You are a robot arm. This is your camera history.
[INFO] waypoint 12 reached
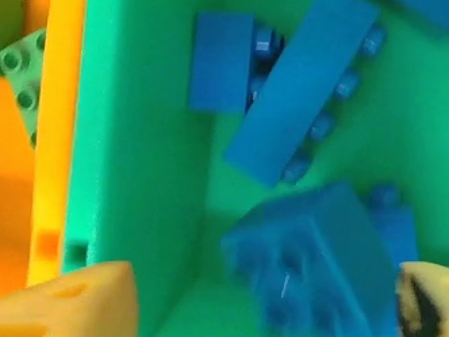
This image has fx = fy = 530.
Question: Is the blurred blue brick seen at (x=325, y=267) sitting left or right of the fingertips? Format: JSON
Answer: {"answer": "right"}

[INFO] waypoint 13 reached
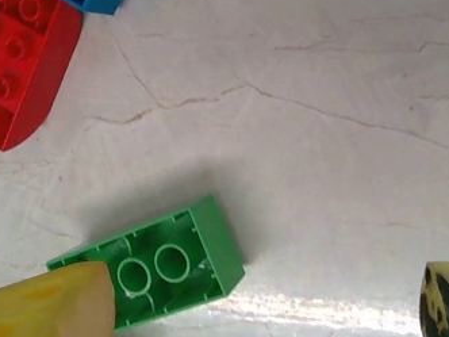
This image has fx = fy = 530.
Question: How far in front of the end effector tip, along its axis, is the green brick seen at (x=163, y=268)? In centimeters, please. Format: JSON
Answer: {"answer_cm": 6.6}

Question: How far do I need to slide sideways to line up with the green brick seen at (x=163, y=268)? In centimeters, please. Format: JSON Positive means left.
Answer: {"left_cm": 3.4}

